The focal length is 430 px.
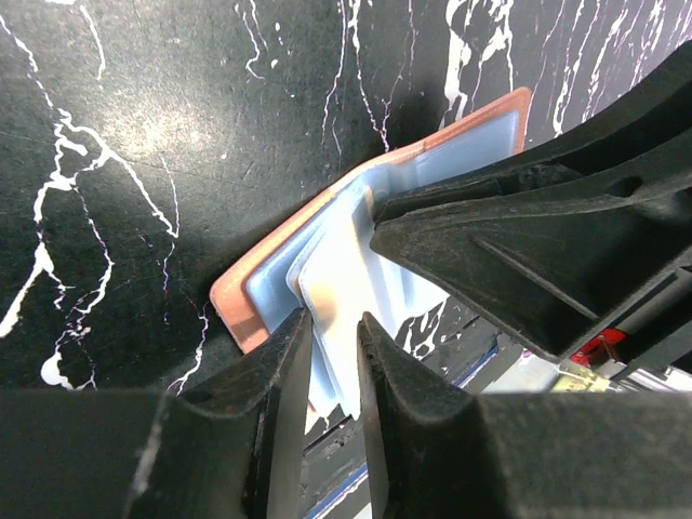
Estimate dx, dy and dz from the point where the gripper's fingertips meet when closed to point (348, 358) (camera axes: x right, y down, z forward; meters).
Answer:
(0.006, 0.023, 0.038)

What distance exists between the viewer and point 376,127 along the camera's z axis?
0.16 m

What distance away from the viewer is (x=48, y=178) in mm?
92

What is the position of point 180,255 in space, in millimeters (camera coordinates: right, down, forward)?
(-46, -2, 123)

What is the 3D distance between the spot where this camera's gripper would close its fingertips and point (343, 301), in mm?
21

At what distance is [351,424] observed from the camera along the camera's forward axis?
0.26m

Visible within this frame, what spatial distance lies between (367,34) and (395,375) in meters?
0.11

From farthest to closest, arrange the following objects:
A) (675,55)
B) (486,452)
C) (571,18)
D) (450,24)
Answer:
(571,18), (450,24), (675,55), (486,452)

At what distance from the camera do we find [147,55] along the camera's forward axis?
0.10 metres

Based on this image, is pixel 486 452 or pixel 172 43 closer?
pixel 486 452

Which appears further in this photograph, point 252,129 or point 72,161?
point 252,129

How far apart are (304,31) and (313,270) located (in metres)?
0.07

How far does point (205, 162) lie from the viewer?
117 millimetres

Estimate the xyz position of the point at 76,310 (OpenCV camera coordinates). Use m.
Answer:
(-0.067, 0.012, 0.108)

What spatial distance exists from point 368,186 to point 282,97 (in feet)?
0.17

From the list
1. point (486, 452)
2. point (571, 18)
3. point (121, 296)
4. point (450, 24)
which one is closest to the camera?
point (486, 452)

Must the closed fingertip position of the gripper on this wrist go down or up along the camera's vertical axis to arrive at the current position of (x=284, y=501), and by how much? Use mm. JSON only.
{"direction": "down", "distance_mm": 26}

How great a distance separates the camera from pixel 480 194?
155 mm

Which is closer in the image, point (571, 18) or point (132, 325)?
point (132, 325)

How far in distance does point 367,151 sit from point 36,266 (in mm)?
112

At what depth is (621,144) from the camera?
139mm

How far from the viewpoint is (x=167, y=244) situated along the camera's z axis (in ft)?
0.39

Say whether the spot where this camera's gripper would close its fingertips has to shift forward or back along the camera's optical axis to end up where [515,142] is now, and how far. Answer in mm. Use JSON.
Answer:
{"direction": "forward", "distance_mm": 39}

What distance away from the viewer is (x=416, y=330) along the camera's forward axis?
260 millimetres

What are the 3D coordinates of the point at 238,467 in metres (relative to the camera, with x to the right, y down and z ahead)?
(-0.013, 0.026, 0.054)

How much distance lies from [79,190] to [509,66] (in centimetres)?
20.1

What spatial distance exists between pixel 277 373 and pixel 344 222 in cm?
8.1
